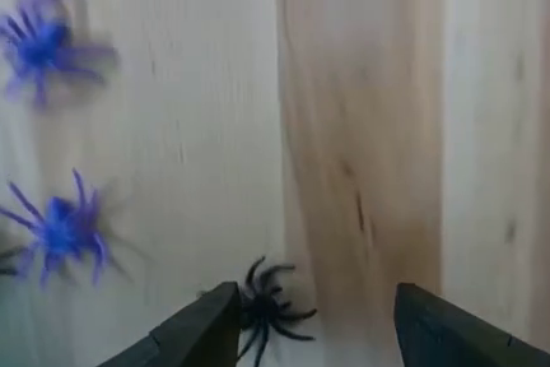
1. What's the lateral misalignment of the tiny black spiky plastic spider at pixel (269, 314) relative to the jaws? Answer in inches.
0.6 inches left
2. How far does the tiny black spiky plastic spider at pixel (269, 314) lie from the point of view of this shot? Answer in inches.
Approx. 4.7 inches
